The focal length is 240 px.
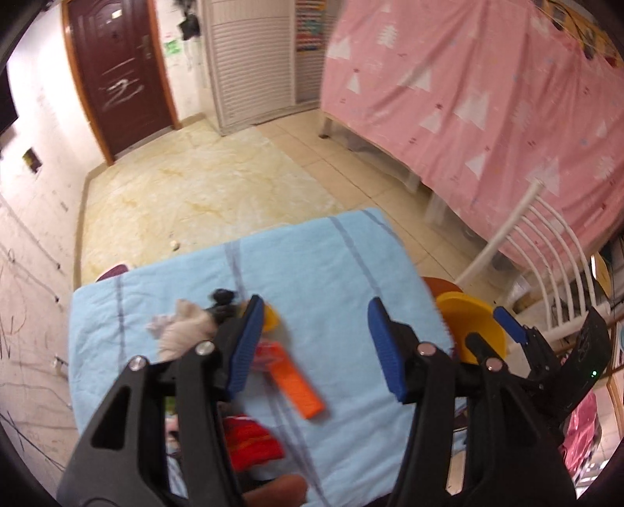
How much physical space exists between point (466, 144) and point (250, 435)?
4.439 ft

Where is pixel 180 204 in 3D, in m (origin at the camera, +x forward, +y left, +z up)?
(1.410, 0.901, 0.280)

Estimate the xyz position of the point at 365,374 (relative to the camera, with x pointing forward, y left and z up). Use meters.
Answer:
(0.248, -0.058, -0.149)

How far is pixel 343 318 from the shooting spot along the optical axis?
11.36 inches

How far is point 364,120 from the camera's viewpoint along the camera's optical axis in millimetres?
1424

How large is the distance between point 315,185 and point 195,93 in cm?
171.8

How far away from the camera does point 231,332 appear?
0.089 m

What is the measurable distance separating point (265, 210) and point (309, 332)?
1.198 metres

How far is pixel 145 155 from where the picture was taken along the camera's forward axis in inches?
69.36

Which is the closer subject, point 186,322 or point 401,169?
point 186,322

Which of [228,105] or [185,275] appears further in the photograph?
[228,105]

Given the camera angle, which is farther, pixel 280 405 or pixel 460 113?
pixel 460 113

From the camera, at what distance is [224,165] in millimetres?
1636

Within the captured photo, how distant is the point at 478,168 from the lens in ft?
3.171

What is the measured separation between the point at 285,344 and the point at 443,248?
130.5 centimetres

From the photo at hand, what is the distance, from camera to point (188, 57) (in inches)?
58.63

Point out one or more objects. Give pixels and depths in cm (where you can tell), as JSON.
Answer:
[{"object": "small scrap", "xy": [174, 245], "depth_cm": 123.3}, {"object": "yellow bin", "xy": [471, 324], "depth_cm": 45.5}, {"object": "orange wrapper", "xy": [292, 378], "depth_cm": 22.2}, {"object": "red wrapper", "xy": [251, 437], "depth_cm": 16.7}, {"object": "white chair", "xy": [545, 254]}, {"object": "small yellow cup", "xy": [270, 318]}]

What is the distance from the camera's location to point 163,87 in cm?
158.1
